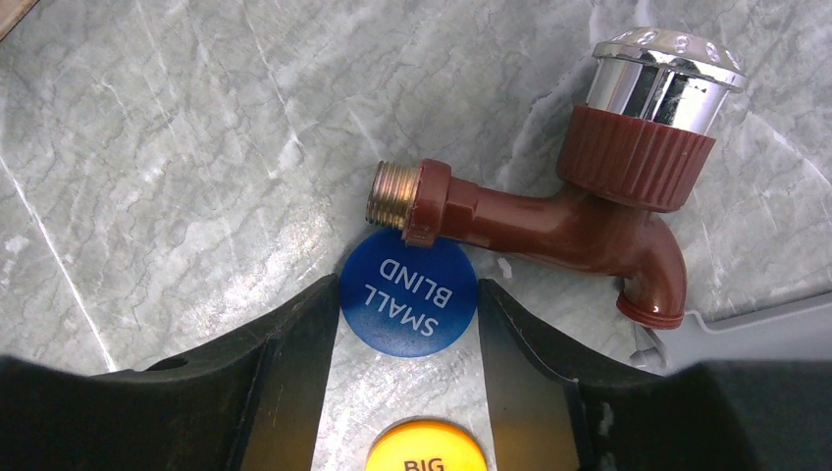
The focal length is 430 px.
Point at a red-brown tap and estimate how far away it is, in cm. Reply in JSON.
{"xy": [549, 221], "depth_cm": 12.6}
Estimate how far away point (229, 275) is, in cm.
15.3
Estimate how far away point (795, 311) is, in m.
0.149
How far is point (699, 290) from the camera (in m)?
0.152
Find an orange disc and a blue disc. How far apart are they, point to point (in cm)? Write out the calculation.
Orange disc: pixel (426, 449), depth ≈ 16.4 cm
Blue disc: pixel (408, 299), depth ≈ 14.8 cm
Gap across the image ≈ 6.1 cm
Depth gap = 16.4 - 14.8 = 1.6 cm
Total distance = √(gap across the image² + depth gap²) = √(6.1² + 1.6²) = 6.3 cm
